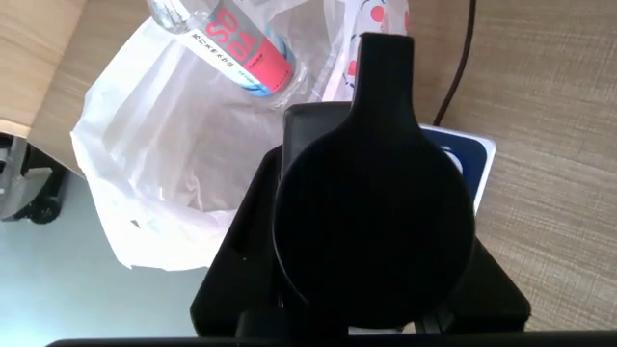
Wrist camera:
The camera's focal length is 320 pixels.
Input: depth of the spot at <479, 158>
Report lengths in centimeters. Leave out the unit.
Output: 18.5
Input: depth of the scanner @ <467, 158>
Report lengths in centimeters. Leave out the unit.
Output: 18.9
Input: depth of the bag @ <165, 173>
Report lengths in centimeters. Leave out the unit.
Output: 37.2
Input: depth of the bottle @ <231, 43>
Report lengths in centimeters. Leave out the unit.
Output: 22.5
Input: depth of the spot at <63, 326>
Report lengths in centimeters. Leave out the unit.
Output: 140.5
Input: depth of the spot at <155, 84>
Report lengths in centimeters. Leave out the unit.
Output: 31.5
